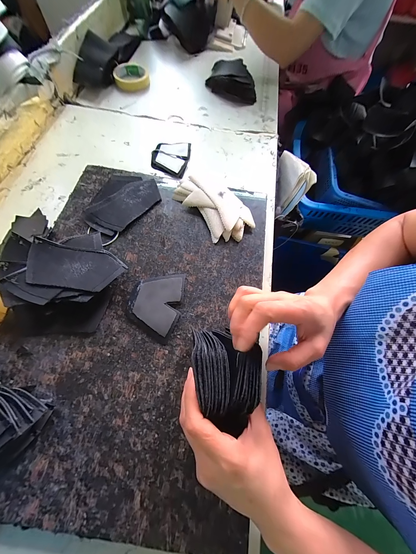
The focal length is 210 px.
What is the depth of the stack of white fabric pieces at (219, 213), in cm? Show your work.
Opposite edges: (186, 178), (241, 239)
Real span ~ 15.0 cm
Span in the image = sqrt((241 - 186)**2 + (239 - 178)**2) = 82 px
Distance from the camera = focal length * real span / span in the image = 210 * 15.0 / 82 = 38.4 cm
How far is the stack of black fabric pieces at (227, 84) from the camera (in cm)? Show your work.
Opposite edges: (205, 82), (254, 82)
Real span ~ 13.3 cm
Span in the image = 254 - 205 = 49 px
Distance from the camera = focal length * real span / span in the image = 210 * 13.3 / 49 = 57.0 cm
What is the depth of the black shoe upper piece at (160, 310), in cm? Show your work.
Opposite edges: (163, 277), (163, 338)
Real span ~ 9.0 cm
Span in the image = 338 - 277 = 61 px
Distance from the camera = focal length * real span / span in the image = 210 * 9.0 / 61 = 31.0 cm
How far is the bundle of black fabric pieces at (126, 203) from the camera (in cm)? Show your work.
Opposite edges: (90, 226), (158, 188)
Real span ~ 14.1 cm
Span in the image = sqrt((158 - 90)**2 + (226 - 188)**2) = 78 px
Distance from the camera = focal length * real span / span in the image = 210 * 14.1 / 78 = 38.0 cm
